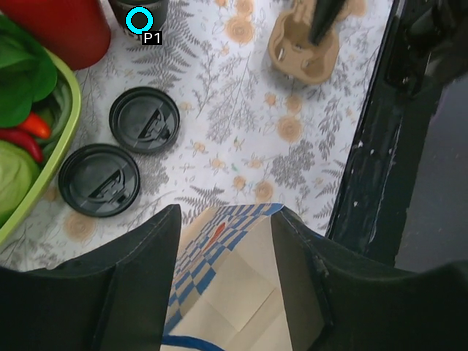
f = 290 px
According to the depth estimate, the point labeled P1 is 13.5 inches from the camera.
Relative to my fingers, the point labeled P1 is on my left.
